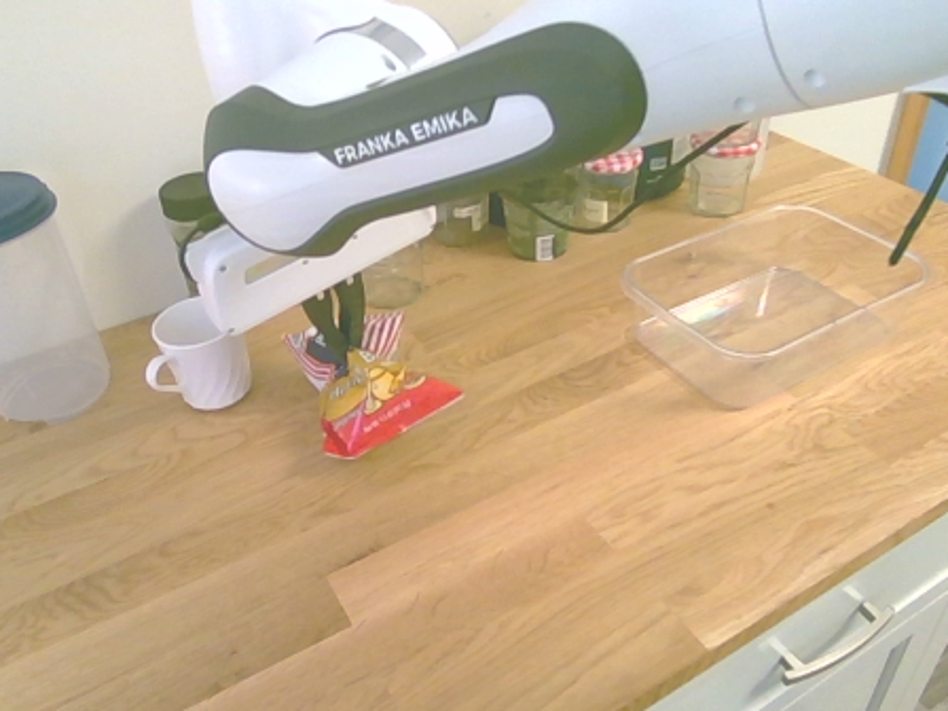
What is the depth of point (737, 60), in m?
0.328
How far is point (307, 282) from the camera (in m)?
0.651
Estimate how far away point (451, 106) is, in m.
0.364
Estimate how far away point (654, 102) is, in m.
0.345
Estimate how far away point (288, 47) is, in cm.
50.7
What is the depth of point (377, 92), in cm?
39.1
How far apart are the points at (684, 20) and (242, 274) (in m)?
0.381
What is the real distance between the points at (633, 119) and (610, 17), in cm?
4.1
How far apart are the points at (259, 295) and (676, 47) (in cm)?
38.6
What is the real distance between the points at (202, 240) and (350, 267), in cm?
12.3
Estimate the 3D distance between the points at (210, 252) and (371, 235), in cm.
13.0
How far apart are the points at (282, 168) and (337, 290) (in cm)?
27.1
